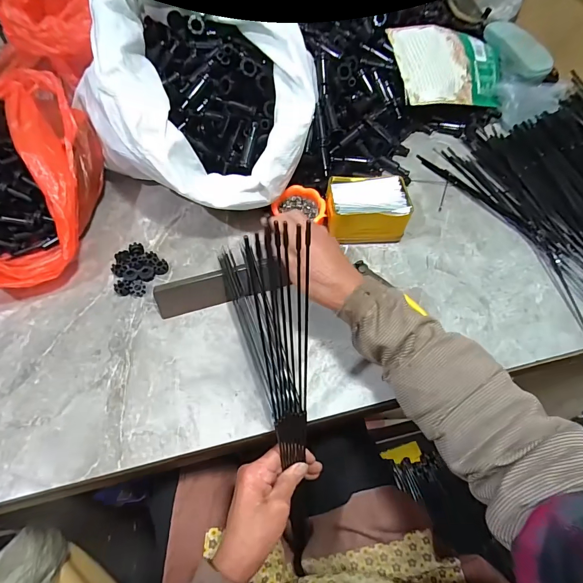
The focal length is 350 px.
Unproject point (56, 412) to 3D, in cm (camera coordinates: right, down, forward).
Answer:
(-24.8, 12.7, 37.2)

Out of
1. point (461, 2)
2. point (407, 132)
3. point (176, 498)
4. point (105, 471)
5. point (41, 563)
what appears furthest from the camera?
point (461, 2)

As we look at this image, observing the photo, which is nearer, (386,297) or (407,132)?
(386,297)

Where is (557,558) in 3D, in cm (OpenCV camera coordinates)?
(17.5, 17.6, 23.3)

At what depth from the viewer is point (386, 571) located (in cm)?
43.4

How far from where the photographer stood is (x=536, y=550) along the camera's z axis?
24.6 cm

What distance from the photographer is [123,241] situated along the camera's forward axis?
498 millimetres

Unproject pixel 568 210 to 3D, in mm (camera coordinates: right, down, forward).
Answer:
(424, -124, 541)

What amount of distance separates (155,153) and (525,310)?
0.51m

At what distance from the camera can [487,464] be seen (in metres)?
0.30

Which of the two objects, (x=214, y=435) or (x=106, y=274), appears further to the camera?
(x=106, y=274)

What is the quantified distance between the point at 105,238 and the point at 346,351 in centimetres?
36.8

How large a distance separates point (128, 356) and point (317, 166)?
0.41m

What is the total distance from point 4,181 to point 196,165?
24.5cm

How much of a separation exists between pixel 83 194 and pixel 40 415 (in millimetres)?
289

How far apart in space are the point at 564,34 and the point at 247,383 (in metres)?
0.93

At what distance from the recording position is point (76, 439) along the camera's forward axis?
1.180ft

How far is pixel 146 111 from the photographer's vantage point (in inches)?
16.60

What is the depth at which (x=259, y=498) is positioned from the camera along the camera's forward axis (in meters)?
0.36

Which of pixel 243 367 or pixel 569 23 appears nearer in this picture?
pixel 243 367

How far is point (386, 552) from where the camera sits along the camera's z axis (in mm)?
450

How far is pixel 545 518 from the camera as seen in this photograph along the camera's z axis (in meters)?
0.25

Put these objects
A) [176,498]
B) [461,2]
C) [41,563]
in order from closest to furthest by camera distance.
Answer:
[176,498] < [41,563] < [461,2]
